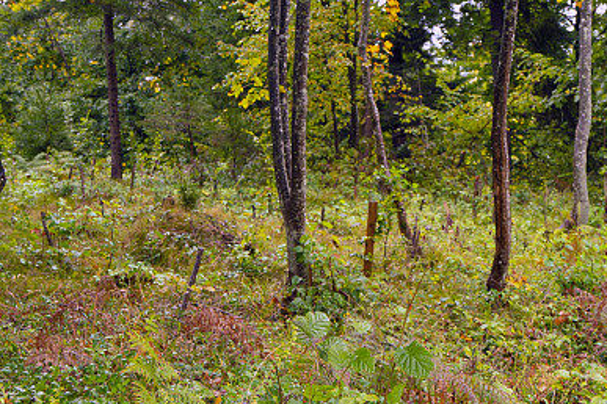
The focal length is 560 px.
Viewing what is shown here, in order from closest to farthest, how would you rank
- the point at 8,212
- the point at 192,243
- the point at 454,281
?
the point at 454,281
the point at 192,243
the point at 8,212

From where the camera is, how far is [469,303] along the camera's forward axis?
5816 millimetres

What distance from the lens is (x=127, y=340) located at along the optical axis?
461 centimetres

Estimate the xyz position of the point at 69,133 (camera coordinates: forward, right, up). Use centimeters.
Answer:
(1793, -633, 176)

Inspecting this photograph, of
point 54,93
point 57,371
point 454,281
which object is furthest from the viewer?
point 54,93

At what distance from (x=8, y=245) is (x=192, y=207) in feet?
10.1

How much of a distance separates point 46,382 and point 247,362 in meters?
1.23

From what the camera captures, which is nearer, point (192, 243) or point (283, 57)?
point (283, 57)

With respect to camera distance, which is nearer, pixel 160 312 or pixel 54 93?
pixel 160 312

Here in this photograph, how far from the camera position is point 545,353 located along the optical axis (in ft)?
15.0

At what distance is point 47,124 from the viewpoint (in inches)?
794

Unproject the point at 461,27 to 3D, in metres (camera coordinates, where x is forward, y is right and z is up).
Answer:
(19.41, 5.51, 5.94)

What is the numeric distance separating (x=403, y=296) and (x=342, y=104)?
716 cm

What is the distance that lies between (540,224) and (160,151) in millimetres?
10795

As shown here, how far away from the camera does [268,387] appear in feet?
11.3

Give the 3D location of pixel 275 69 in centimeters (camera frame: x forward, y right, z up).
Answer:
(673, -25, 145)

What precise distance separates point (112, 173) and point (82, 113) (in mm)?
7556

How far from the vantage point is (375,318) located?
5285 millimetres

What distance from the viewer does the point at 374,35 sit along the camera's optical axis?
11.0m

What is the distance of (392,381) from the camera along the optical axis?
355 cm

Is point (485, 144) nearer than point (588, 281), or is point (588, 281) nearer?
point (588, 281)

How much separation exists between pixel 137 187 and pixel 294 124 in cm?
808

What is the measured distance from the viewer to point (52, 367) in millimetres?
4006
